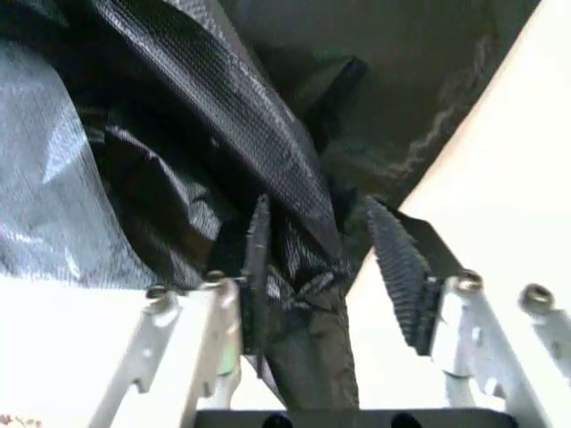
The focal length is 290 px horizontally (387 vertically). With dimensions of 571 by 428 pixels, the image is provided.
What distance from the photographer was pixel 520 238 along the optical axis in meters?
0.26

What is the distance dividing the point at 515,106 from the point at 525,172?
49 millimetres

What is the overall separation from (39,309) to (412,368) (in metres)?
0.46

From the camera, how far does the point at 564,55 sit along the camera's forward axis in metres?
0.19

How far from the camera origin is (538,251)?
26.5 cm

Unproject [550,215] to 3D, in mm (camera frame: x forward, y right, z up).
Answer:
(246, 231, 1)

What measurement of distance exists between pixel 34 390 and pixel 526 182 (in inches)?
26.09

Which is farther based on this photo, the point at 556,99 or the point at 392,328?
the point at 392,328

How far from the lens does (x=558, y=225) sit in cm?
25.0

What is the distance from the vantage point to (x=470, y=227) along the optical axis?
257 millimetres

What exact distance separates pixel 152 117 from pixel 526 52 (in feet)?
0.76

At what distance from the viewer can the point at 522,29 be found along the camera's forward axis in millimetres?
183

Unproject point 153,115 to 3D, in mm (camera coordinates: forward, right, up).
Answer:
(121, -55, 32)

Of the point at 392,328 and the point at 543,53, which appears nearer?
the point at 543,53

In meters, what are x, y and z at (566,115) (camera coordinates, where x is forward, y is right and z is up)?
(0.205, 0.204, 0.054)

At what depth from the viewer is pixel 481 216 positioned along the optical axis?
9.85 inches

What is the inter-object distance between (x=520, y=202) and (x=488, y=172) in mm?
41

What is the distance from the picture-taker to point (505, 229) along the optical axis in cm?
25.5

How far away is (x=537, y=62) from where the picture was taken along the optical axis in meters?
0.19
